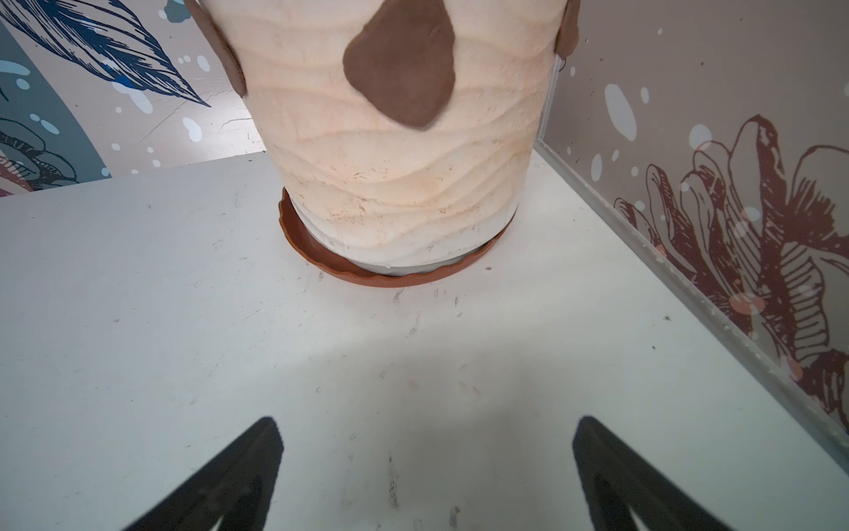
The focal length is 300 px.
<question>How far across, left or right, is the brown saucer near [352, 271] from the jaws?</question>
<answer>5.8 cm left</answer>
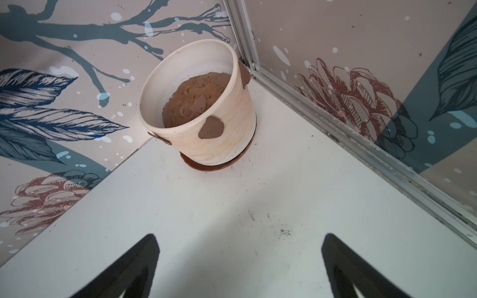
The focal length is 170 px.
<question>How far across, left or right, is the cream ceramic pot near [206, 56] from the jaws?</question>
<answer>7.5 cm left</answer>
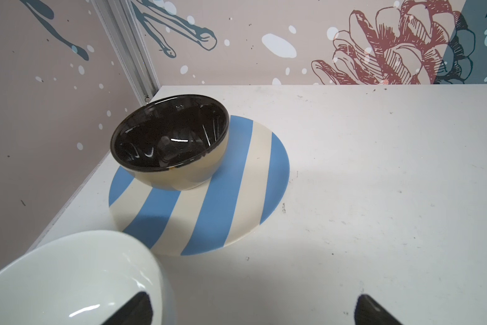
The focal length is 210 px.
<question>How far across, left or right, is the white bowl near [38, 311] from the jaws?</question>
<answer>13.5 cm left</answer>
